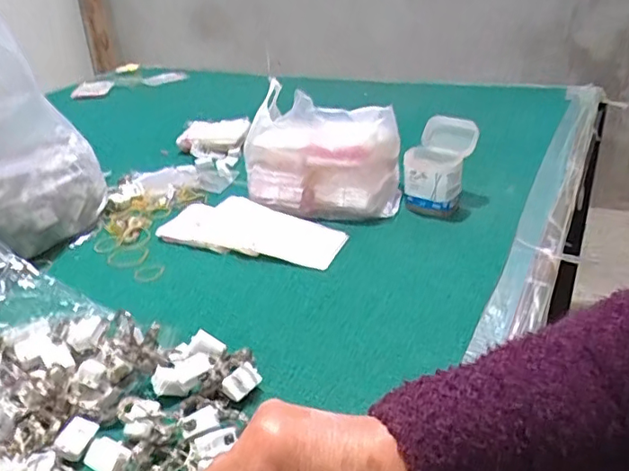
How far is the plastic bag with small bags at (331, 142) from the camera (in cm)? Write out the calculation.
Opposite edges: (243, 149), (400, 149)
Physical size ≈ 19.6 cm
Size in the image = 400 − 243 = 157 px
Focal length ≈ 570 px
Distance = focal length × physical size / size in the image = 570 × 19.6 / 157 = 71.2 cm
